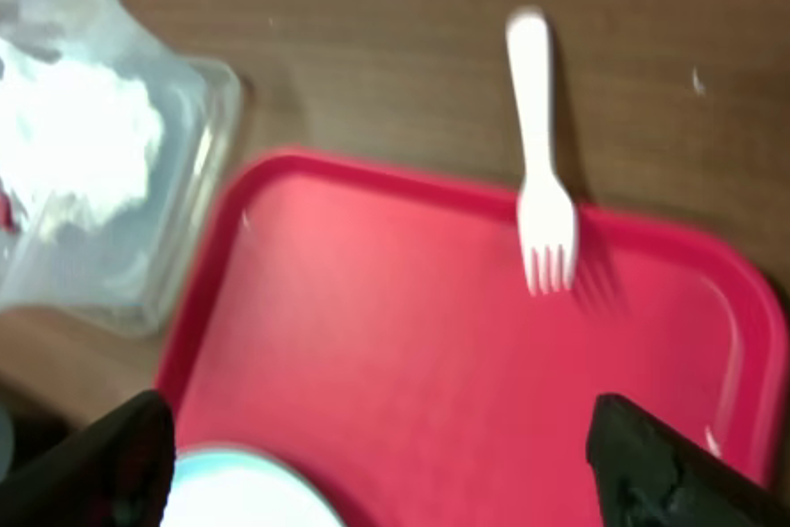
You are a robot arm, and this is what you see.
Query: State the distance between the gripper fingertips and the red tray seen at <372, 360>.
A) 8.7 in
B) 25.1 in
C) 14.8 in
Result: A)
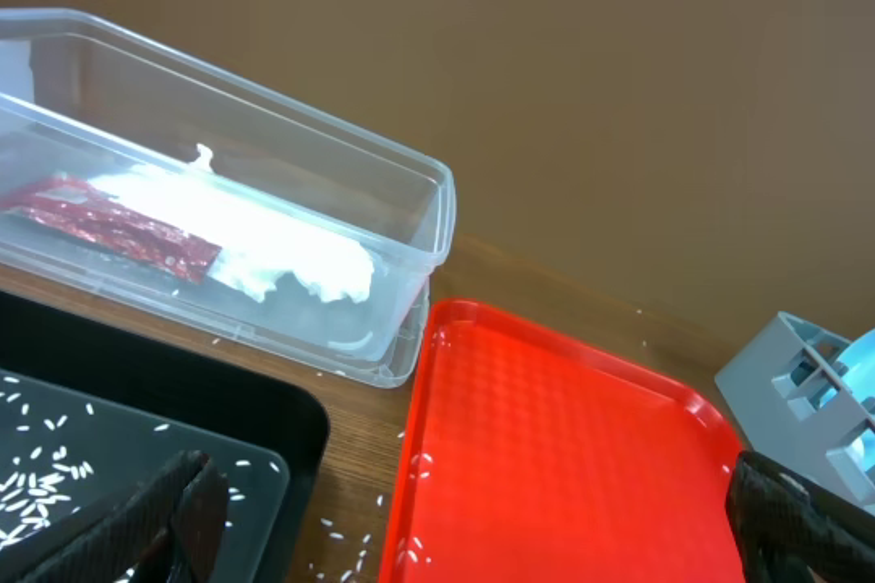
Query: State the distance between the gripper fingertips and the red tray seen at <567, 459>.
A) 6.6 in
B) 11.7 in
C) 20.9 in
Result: B)
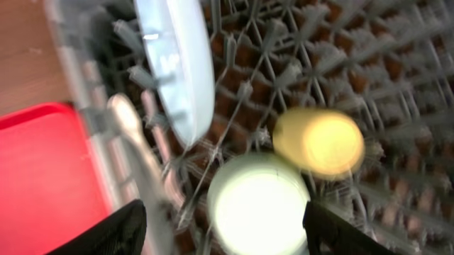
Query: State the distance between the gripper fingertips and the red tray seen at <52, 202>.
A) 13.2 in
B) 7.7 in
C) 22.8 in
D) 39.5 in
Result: A)
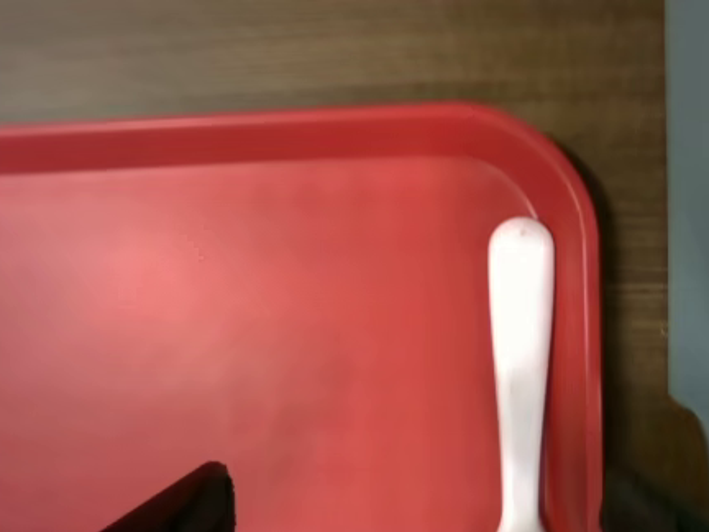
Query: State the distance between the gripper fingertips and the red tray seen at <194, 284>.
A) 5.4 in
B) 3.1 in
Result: A)
